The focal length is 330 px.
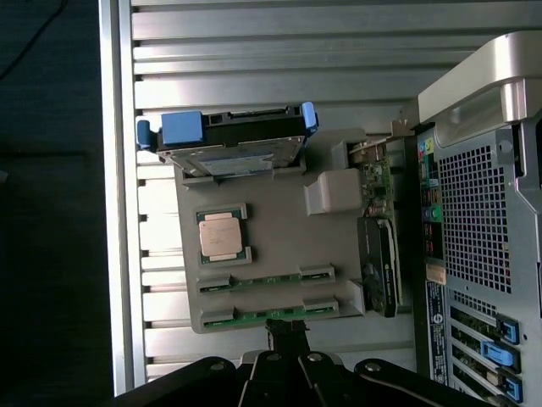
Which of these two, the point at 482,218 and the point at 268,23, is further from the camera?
the point at 268,23

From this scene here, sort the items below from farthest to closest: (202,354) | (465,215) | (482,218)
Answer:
(202,354) > (465,215) > (482,218)

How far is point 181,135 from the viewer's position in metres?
0.217

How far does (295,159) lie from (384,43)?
0.611ft

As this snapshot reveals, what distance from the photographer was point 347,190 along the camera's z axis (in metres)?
0.234

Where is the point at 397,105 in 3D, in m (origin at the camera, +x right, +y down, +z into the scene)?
(0.148, -0.118, 0.385)

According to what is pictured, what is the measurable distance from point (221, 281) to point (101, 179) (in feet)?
3.401

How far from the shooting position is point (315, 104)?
383mm

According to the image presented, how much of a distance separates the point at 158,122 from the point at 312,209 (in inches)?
7.84

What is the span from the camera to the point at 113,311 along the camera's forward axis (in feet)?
1.215

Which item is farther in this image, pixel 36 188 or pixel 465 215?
pixel 36 188

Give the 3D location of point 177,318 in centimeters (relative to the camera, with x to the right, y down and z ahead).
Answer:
(-10.4, 12.4, 37.1)

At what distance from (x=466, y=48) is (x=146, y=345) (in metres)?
0.503

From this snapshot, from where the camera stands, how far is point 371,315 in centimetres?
37.2

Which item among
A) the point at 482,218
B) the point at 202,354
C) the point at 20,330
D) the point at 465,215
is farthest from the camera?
the point at 20,330

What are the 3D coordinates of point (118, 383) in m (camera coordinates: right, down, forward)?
(-0.168, 0.196, 0.367)

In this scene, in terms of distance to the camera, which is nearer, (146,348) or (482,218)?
(482,218)

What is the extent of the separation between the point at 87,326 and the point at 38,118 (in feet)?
2.550

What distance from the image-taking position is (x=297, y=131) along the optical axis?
0.223 m

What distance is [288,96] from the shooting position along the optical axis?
383 millimetres

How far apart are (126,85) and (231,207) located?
186mm

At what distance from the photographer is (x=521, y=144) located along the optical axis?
0.231 meters

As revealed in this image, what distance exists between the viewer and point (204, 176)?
0.333 metres
